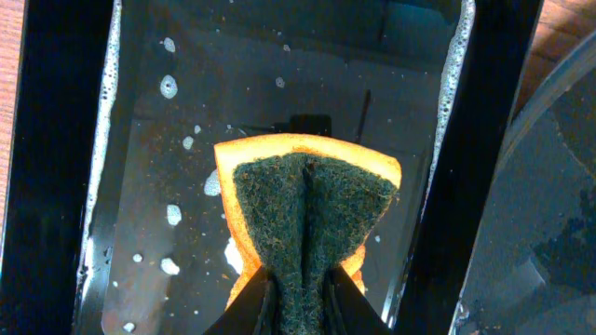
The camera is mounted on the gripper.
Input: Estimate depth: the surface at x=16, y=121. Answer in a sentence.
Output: In camera coordinates, the surface at x=16, y=121 has a depth of 0.110 m.
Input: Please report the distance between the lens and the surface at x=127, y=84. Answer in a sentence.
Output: The depth of the surface at x=127, y=84 is 0.149 m.
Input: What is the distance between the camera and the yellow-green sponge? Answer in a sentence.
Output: From where the picture was taken, the yellow-green sponge is about 0.091 m away.
